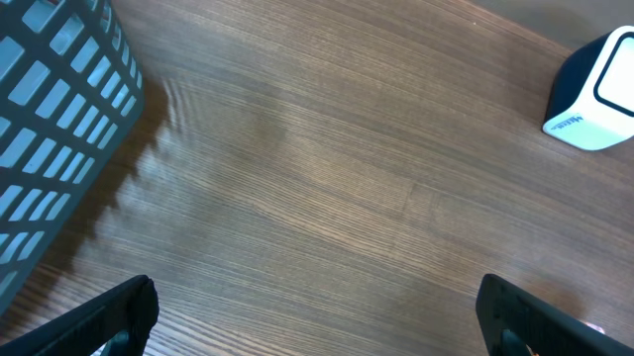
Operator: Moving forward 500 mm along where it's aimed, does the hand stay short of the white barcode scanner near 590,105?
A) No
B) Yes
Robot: A) No
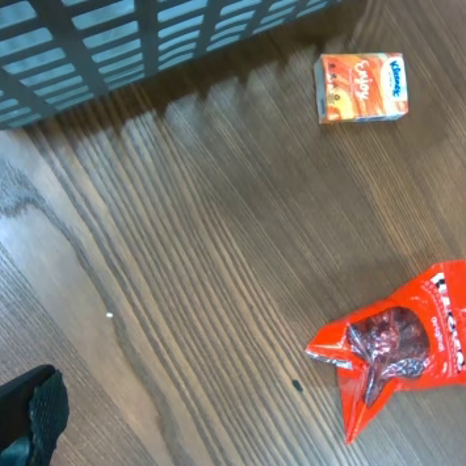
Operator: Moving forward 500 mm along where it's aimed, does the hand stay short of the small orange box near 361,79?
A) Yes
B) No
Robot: B) No
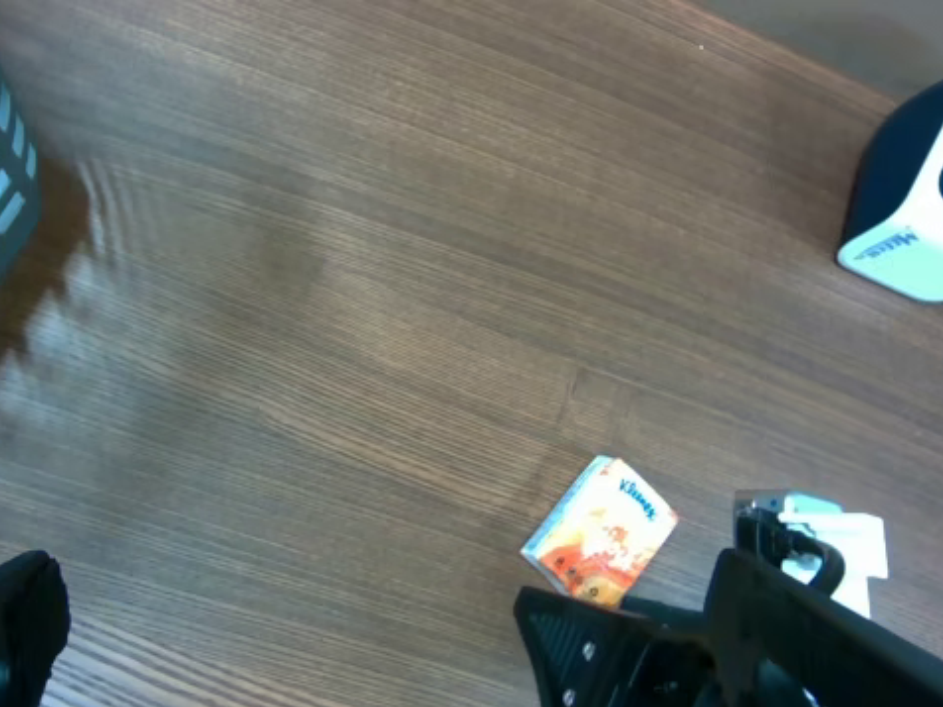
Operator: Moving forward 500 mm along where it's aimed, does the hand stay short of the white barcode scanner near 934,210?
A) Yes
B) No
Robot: B) No
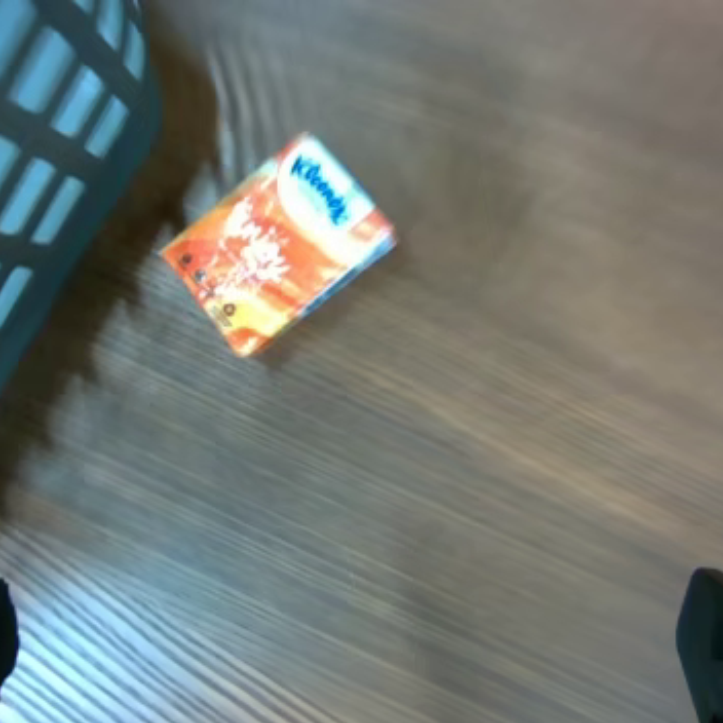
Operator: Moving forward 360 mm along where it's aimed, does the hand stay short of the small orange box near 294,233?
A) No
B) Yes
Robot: A) No
